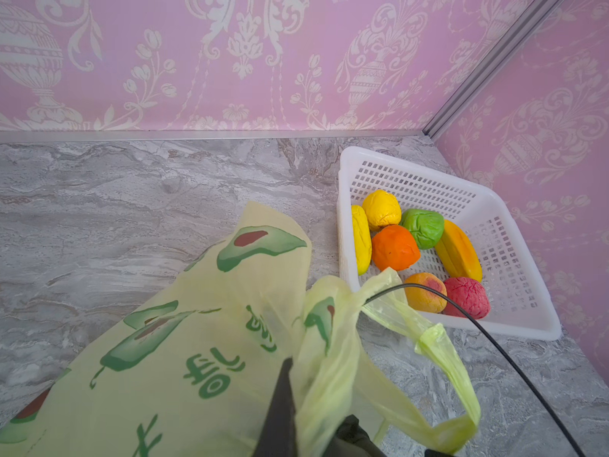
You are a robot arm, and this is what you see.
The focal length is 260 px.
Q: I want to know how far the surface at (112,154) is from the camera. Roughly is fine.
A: Approximately 40 cm.
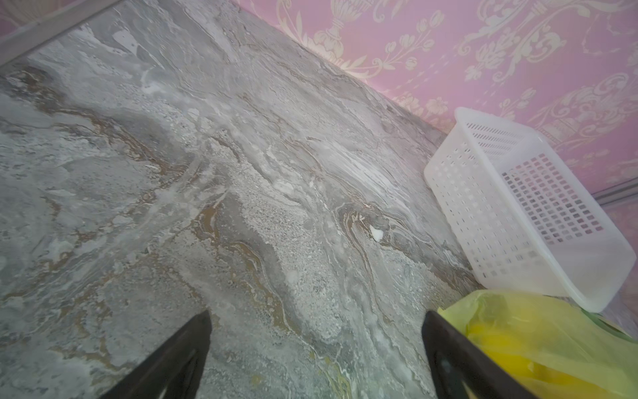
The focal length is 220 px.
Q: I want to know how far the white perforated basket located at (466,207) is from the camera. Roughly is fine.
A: Approximately 32 cm.
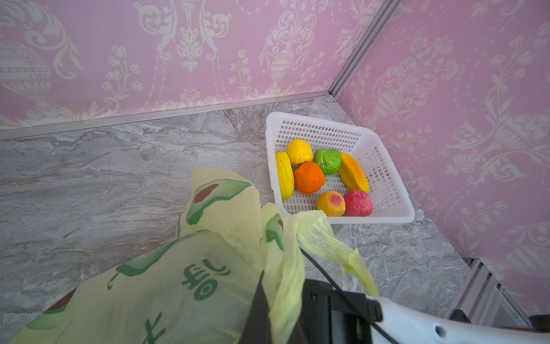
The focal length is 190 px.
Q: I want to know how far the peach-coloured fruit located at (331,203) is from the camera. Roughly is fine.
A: Approximately 45 cm.
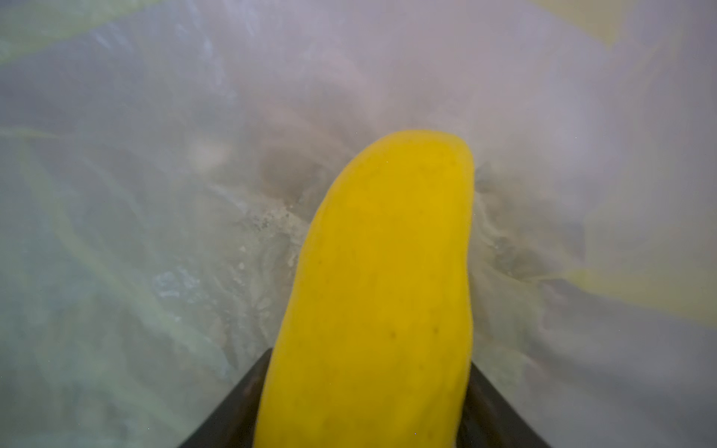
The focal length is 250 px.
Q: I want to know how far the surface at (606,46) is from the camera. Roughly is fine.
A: Approximately 13 cm.
